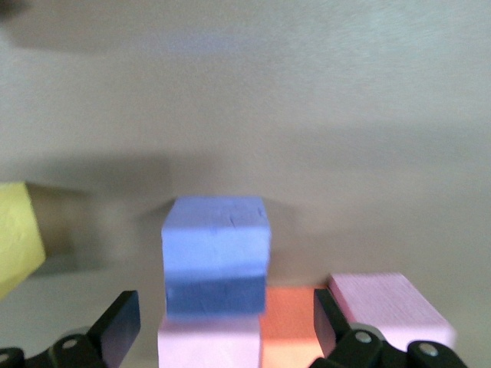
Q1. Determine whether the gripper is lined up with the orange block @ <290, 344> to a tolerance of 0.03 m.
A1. No.

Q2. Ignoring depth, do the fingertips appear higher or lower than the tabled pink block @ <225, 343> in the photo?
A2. Higher.

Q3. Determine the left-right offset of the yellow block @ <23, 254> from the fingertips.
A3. 0.139 m to the left.

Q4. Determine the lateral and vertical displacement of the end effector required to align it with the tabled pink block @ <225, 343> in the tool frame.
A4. 0.002 m to the left; 0.038 m down.

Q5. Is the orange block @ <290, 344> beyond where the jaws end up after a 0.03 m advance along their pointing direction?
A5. No.

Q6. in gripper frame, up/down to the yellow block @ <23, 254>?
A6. 0.009 m up.

